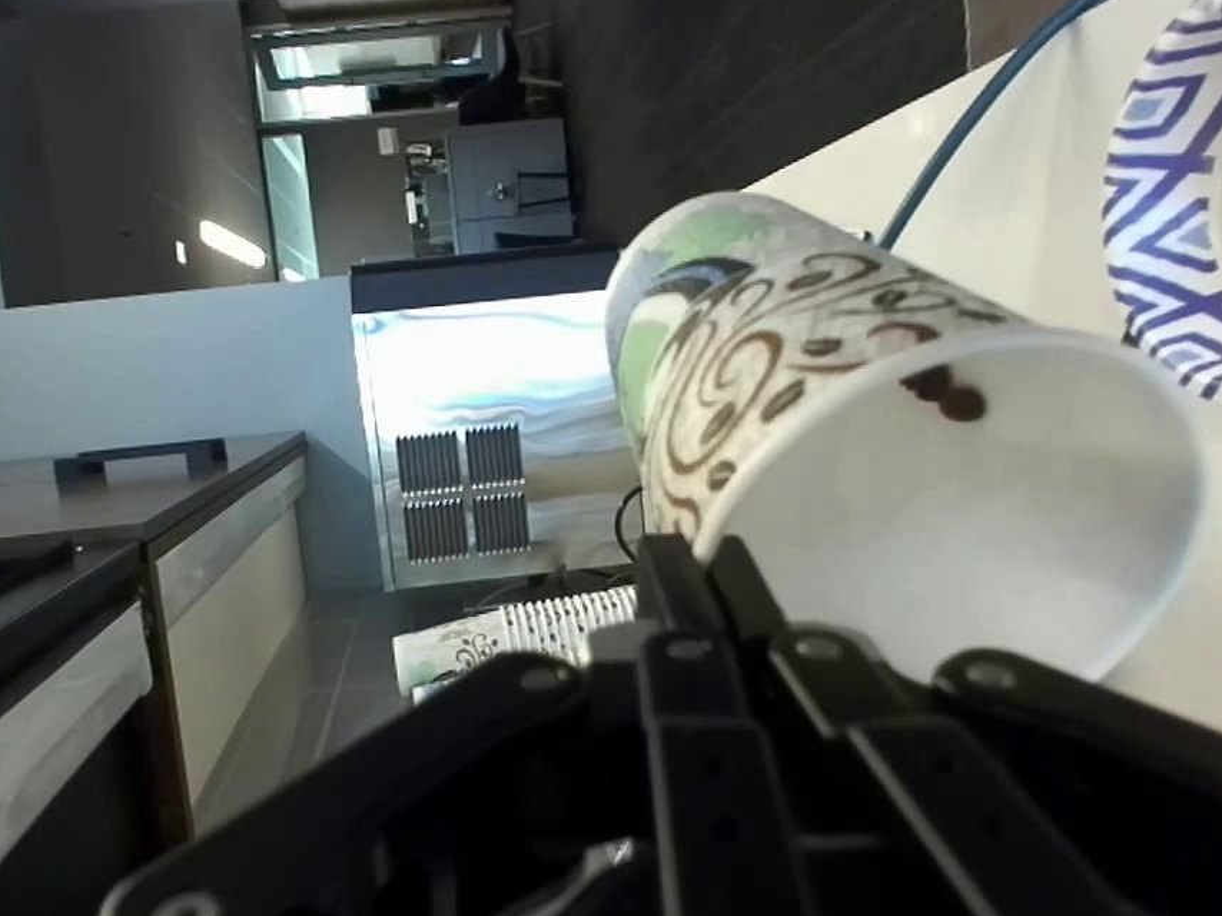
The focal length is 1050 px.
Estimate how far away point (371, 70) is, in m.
6.46
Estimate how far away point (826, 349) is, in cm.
16.0
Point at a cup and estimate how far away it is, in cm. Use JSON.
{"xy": [937, 451], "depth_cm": 19.7}
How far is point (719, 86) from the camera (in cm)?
420.1
